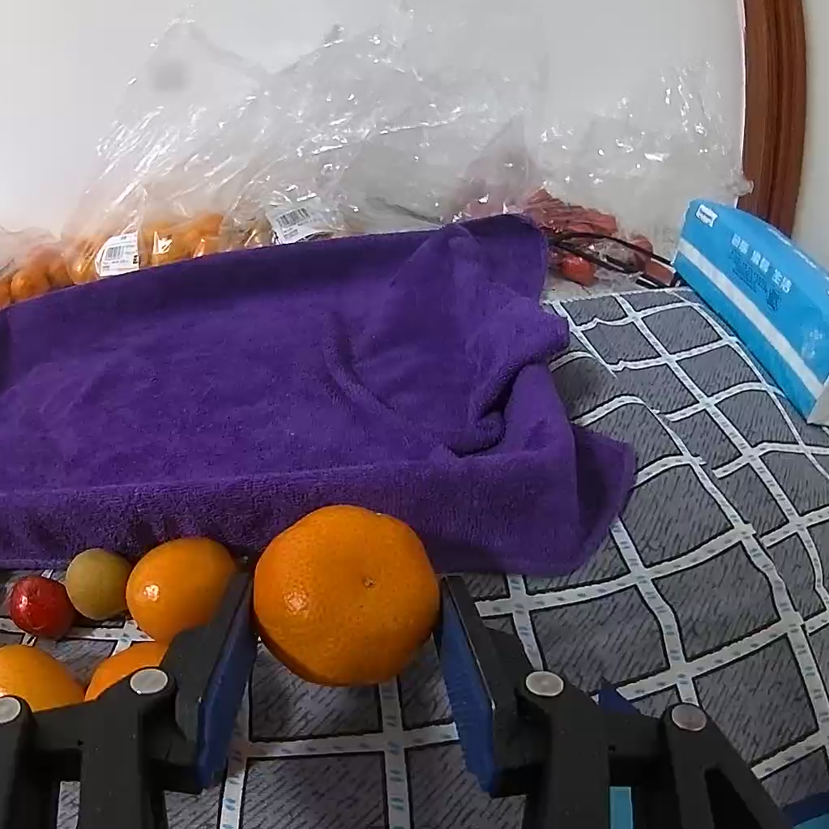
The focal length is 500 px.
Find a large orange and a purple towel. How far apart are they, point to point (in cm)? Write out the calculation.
Large orange: at (343, 591), depth: about 10.1 cm
Purple towel: at (226, 395), depth: about 23.1 cm
Gap in the image plane: about 8.2 cm
Depth gap = 23.1 - 10.1 = 13.0 cm
Straight-line distance = sqrt(gap in the image plane^2 + depth gap^2) = sqrt(8.2^2 + 13.0^2) = 15.4 cm
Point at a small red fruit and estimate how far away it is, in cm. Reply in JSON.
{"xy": [42, 610], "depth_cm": 14.0}
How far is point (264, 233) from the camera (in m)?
0.339
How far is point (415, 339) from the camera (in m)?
0.244
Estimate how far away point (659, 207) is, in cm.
31.7
